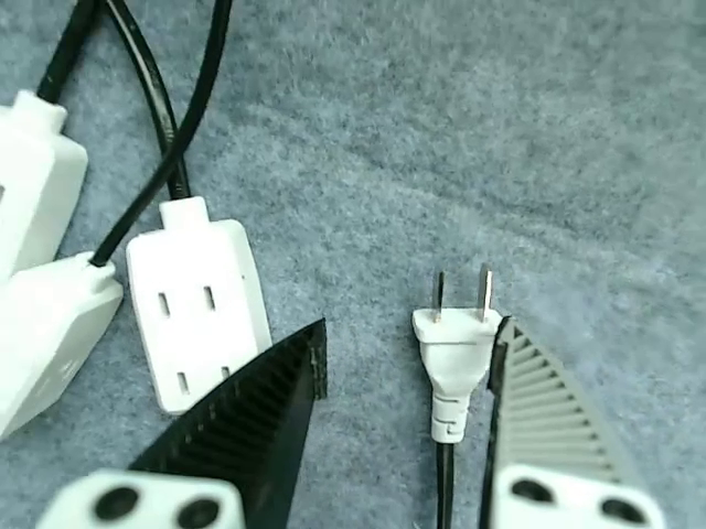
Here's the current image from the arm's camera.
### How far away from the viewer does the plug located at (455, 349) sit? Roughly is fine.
approx. 14 cm

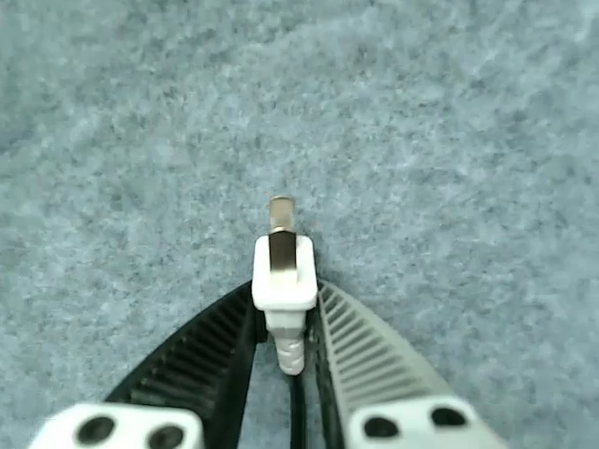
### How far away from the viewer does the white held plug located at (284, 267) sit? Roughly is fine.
approx. 10 cm

